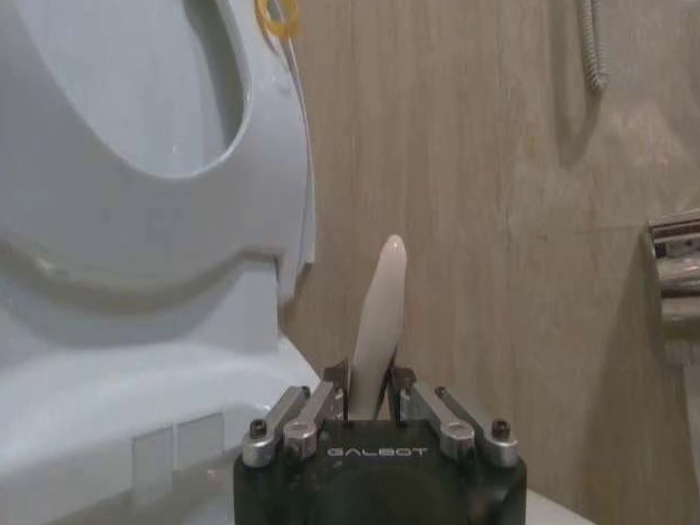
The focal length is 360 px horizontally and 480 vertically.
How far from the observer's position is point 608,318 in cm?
52.9

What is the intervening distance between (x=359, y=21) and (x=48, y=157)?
2.313 ft

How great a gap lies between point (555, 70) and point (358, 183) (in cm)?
39.5

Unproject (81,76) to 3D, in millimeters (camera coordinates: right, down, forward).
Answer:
(-240, -125, 323)

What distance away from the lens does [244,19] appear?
0.430m

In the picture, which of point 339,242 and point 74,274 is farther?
point 339,242

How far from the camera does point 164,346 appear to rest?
0.341 m

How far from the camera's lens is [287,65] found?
0.469m

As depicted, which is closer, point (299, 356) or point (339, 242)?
point (299, 356)

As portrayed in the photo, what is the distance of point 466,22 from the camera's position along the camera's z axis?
2.213 ft

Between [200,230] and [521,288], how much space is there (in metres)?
0.500

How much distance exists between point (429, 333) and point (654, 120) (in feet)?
1.383

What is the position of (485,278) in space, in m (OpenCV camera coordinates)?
(0.237, 0.020, 0.631)

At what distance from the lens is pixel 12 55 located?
230 mm

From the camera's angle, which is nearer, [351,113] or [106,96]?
[106,96]

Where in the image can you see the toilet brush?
(376,316)

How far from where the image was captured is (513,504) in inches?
4.28

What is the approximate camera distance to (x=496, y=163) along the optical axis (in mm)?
630
